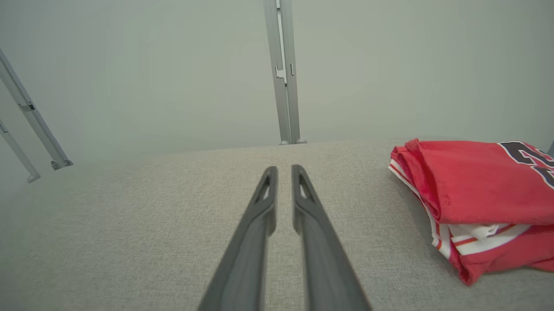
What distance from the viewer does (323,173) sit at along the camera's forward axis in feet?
1.165

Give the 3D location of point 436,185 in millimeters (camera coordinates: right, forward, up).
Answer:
(157, 208, -31)

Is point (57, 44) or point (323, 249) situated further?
point (57, 44)

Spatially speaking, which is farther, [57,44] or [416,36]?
[57,44]

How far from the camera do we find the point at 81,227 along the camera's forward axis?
11.96 inches

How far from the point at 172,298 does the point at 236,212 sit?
11.7cm

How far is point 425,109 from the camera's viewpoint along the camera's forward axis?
0.709 meters

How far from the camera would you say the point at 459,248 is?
0.191 meters

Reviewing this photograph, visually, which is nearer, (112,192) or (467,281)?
(467,281)

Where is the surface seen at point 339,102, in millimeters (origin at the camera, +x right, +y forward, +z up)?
(209, 719, 176)

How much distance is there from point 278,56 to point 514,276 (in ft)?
2.215

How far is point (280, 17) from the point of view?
2.024ft

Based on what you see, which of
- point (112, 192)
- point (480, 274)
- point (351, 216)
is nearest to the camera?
point (480, 274)

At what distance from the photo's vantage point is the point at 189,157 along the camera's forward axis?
47.9 cm

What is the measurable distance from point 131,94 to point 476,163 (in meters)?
0.939

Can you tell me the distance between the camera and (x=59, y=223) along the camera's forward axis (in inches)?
12.54

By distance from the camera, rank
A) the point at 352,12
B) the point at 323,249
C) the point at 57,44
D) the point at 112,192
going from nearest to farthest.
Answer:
the point at 323,249 → the point at 112,192 → the point at 352,12 → the point at 57,44

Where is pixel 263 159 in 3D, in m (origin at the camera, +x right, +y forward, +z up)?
(-0.028, 0.427, -0.010)

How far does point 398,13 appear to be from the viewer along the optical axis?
0.592 metres

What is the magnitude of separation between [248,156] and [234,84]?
0.367 meters

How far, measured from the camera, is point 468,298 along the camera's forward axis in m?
0.179

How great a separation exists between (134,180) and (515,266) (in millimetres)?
547

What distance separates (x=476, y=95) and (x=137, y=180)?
3.235ft
